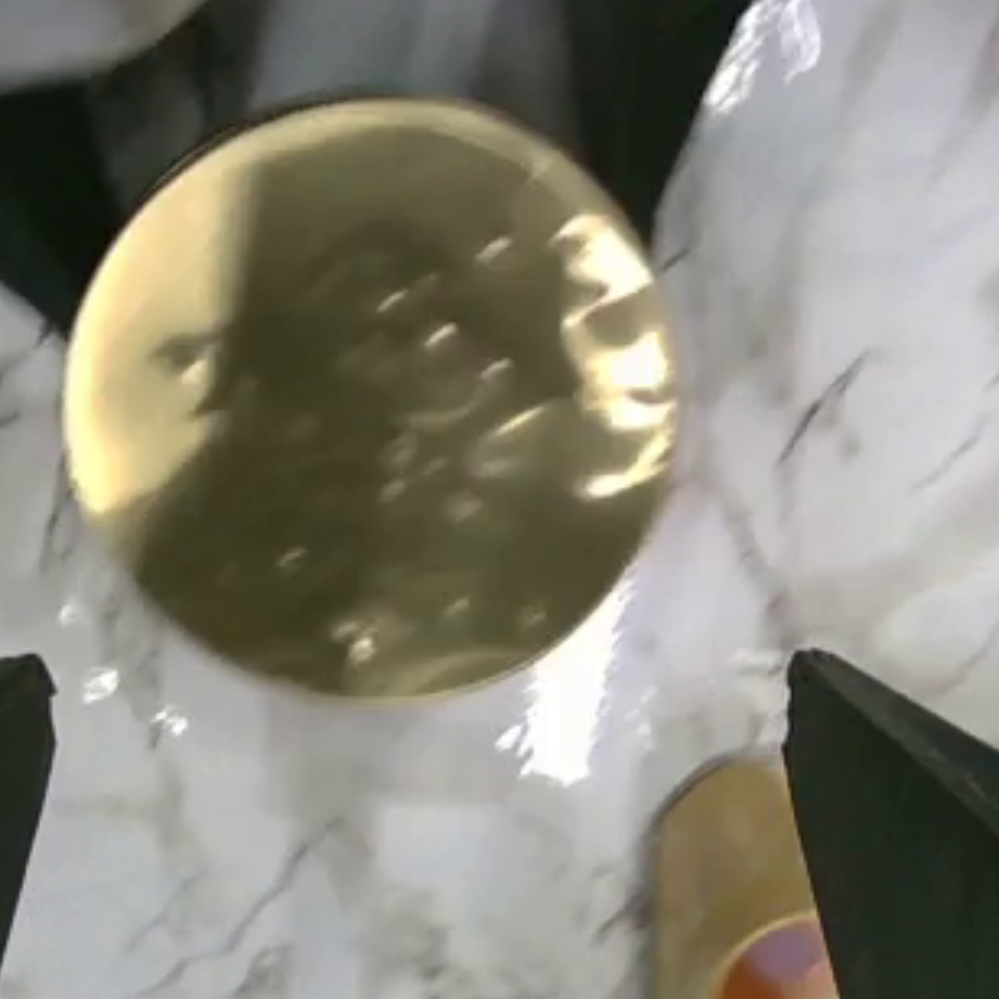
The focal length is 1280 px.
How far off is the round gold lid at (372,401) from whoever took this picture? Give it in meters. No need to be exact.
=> 0.17 m
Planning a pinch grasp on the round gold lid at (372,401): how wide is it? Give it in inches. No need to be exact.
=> 3 in
